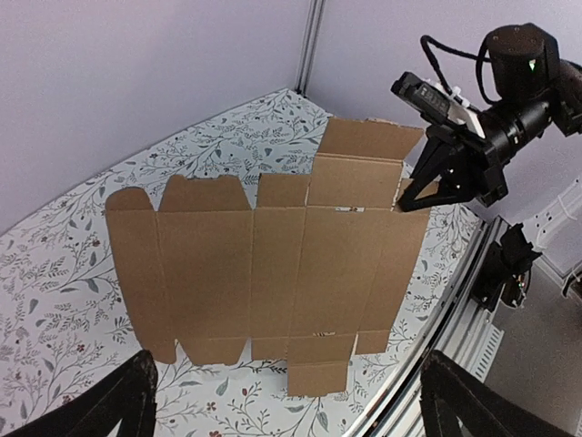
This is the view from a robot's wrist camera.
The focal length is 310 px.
Is the spot at 254,25 more distant from the camera than 0.5 m? -> Yes.
Is the spot at 294,404 more distant from the camera than 0.9 m? -> No.
Is the spot at 415,194 more distant from the camera than 0.2 m? -> Yes.
